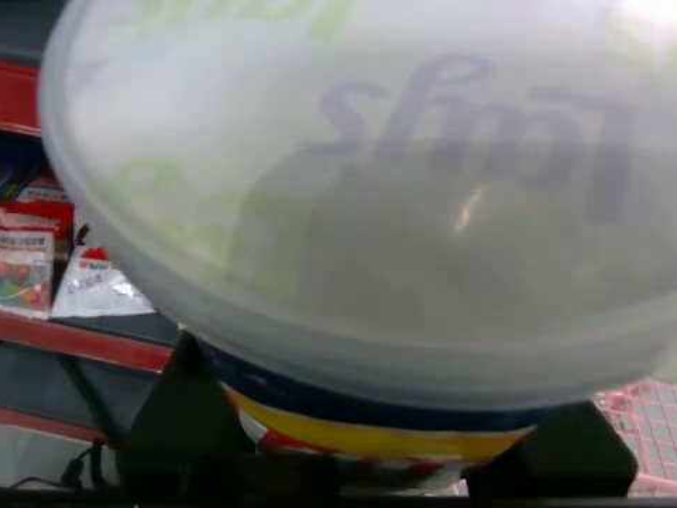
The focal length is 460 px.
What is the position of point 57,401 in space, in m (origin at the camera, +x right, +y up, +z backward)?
(-0.588, -0.308, -0.925)

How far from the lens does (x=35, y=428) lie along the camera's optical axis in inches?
36.62

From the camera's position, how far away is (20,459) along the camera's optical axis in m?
0.919

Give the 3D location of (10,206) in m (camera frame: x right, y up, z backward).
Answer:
(-0.485, 0.070, -0.650)

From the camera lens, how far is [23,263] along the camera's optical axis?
24.14 inches

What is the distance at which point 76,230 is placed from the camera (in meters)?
0.635

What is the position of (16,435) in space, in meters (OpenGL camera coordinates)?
(-0.688, -0.387, -0.939)

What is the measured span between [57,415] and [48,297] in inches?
17.56

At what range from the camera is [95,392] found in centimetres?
93.9

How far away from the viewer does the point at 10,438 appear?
93.5 centimetres

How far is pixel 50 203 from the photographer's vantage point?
65.9 centimetres

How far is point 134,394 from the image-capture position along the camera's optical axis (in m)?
0.949

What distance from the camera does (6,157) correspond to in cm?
70.7

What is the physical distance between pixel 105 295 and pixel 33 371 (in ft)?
1.681
